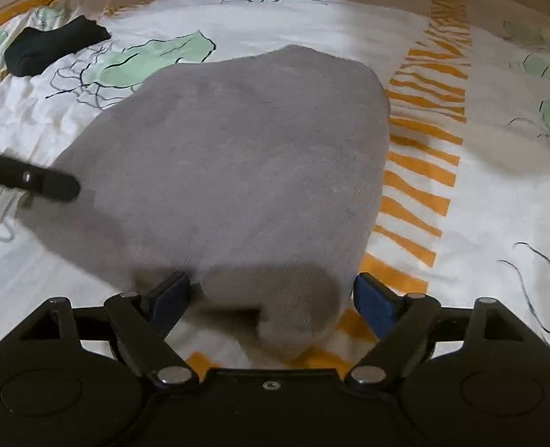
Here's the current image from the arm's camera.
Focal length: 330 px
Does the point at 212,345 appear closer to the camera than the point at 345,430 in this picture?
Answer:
no
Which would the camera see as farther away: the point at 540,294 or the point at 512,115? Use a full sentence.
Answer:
Of the point at 540,294 and the point at 512,115, the more distant from the viewpoint is the point at 512,115.
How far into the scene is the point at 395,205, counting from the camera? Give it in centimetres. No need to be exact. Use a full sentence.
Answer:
The estimated depth of the point at 395,205 from the camera is 20 centimetres.
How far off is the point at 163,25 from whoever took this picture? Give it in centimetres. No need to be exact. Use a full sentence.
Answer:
The point at 163,25 appears at a camera distance of 55 centimetres.
